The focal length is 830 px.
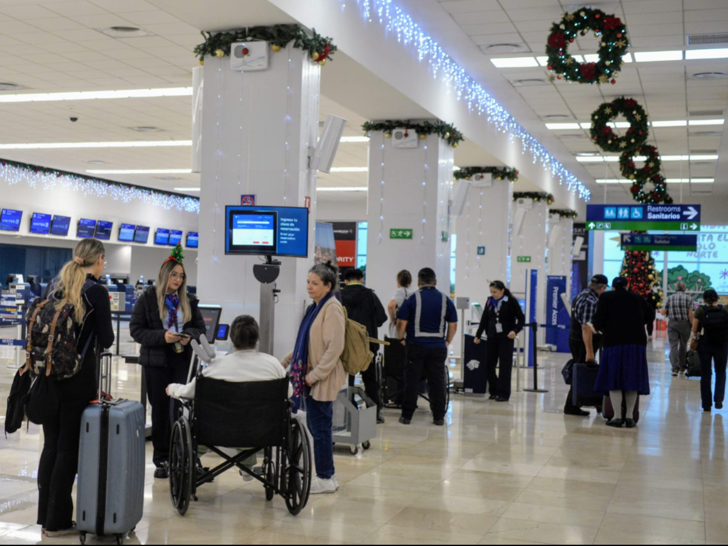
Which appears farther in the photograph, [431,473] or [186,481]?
[431,473]

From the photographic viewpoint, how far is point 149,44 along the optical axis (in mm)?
9329

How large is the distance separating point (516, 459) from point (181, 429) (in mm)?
2894

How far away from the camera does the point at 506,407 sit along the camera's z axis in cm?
922

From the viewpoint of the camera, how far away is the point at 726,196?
25.5 meters

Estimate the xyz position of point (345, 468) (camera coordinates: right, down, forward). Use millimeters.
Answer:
(-132, 1373, 5850)

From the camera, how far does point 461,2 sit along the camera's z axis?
901 centimetres

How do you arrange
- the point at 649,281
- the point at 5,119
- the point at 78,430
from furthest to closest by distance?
the point at 649,281 → the point at 5,119 → the point at 78,430

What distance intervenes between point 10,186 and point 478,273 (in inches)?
453

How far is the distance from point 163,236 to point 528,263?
1190cm

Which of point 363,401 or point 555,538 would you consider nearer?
point 555,538

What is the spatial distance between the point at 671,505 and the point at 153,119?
442 inches

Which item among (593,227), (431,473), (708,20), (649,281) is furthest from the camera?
(649,281)

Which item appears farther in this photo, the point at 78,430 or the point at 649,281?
the point at 649,281

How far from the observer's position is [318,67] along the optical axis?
25.0 feet

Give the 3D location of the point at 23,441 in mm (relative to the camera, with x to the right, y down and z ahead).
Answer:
(-2666, 1321, 6474)

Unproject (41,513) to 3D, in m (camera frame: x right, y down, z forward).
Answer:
(-1.62, 1.20, 4.14)

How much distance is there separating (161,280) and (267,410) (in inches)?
51.4

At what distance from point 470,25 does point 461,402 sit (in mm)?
4432

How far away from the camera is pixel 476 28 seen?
32.7 feet

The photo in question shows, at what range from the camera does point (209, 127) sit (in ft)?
24.4

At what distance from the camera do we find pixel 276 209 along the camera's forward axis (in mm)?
6546

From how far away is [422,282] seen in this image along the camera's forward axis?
26.4 feet
